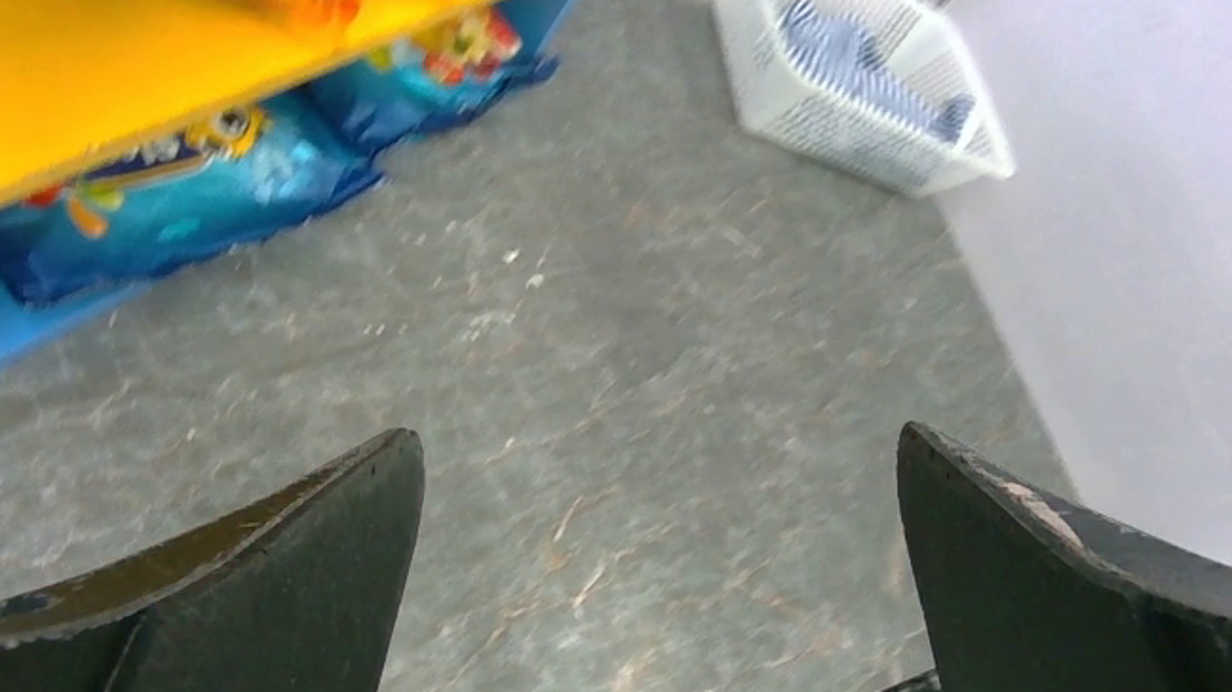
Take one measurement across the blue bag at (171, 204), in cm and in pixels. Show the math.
True size ≈ 18.5 cm
Endpoints: (0, 275), (334, 138)
Size in the image = √((334 - 0)² + (275 - 138)²) = 361 px
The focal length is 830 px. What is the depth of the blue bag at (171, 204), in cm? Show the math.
Distance from the camera = focal length × true size / size in the image = 830 × 18.5 / 361 = 42.5 cm
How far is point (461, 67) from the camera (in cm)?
57.2
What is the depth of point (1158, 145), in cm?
83.3
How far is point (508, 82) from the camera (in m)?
0.609
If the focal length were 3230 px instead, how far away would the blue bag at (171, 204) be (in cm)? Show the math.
Distance from the camera = focal length × true size / size in the image = 3230 × 18.5 / 361 = 165.5 cm
